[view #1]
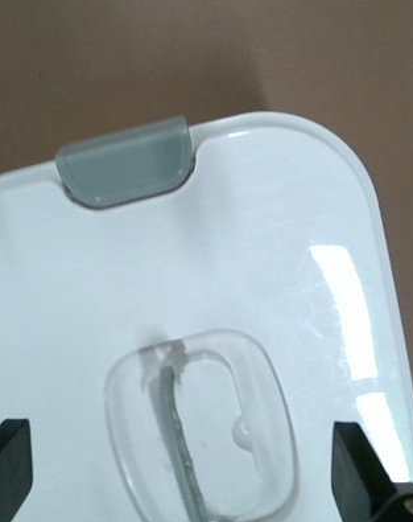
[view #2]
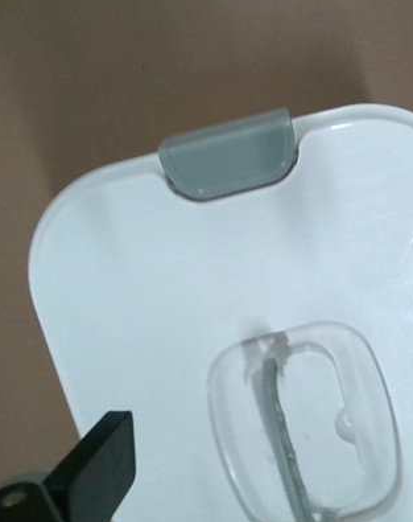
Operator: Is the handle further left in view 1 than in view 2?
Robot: yes
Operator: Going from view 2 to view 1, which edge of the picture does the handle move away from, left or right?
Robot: right
